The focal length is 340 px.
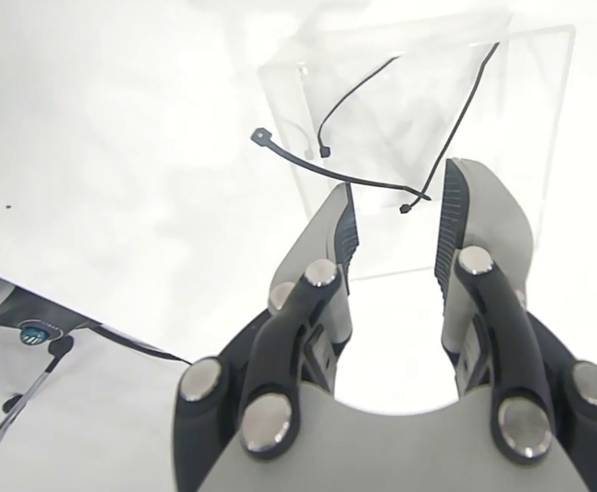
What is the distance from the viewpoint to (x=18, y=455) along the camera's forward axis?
2094 mm

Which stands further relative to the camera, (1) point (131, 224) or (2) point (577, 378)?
(1) point (131, 224)

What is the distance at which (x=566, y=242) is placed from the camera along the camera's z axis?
173mm

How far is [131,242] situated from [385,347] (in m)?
0.175

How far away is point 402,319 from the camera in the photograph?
0.237 m

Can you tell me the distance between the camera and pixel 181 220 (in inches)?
7.73

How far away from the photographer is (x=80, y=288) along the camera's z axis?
0.240m

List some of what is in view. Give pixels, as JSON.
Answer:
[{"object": "clear box", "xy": [545, 112]}, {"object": "short curved tie", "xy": [348, 98]}, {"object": "longer tie", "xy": [463, 118]}]

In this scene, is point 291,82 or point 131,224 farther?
point 131,224

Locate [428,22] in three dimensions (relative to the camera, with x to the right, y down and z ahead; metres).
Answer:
(0.048, -0.086, 0.110)

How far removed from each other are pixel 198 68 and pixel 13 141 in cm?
8.6

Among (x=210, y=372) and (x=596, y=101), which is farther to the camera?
(x=596, y=101)

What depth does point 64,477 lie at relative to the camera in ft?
7.406

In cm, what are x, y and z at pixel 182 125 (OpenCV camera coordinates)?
(-4.7, -5.3, 15.8)

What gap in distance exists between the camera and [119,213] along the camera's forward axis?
0.646ft

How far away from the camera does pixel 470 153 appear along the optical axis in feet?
0.473

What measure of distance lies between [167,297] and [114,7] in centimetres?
15.7

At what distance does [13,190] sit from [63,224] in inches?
0.92
